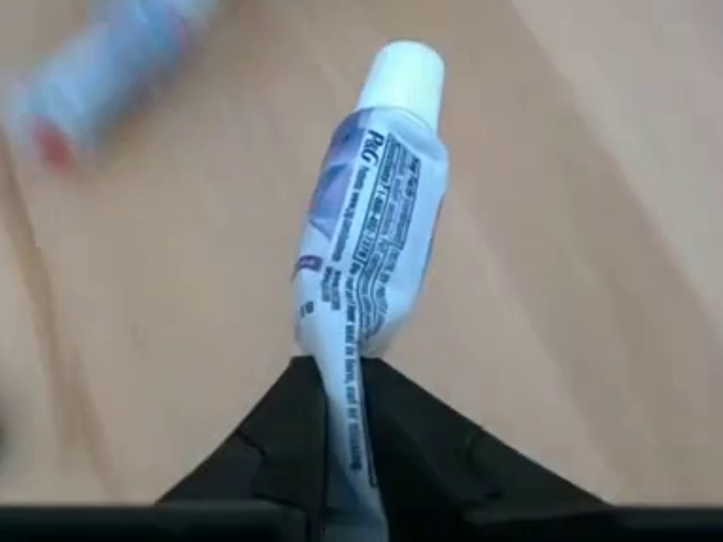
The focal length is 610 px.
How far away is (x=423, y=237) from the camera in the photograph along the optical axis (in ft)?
0.375

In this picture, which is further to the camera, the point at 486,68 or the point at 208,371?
the point at 486,68

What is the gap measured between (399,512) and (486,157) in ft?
0.493

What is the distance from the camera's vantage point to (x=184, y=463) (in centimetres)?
17.9

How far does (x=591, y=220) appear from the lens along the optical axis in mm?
202

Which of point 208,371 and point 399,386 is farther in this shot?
point 208,371

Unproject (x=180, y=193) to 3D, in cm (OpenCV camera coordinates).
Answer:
(-6.1, -2.6, 20.0)

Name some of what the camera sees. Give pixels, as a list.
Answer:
- white cap [403, 80]

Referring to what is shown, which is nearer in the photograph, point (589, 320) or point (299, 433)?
point (299, 433)

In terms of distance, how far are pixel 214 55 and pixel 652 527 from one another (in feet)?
0.689

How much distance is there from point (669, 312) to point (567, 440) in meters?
0.049

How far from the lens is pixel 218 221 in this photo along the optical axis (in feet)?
0.651

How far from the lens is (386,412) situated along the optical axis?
0.271ft

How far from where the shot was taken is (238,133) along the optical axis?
0.676 feet

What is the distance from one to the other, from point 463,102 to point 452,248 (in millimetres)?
51

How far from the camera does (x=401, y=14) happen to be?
218 mm

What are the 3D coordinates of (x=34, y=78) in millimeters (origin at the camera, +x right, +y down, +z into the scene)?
(-120, -71, 210)

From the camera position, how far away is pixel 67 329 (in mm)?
188
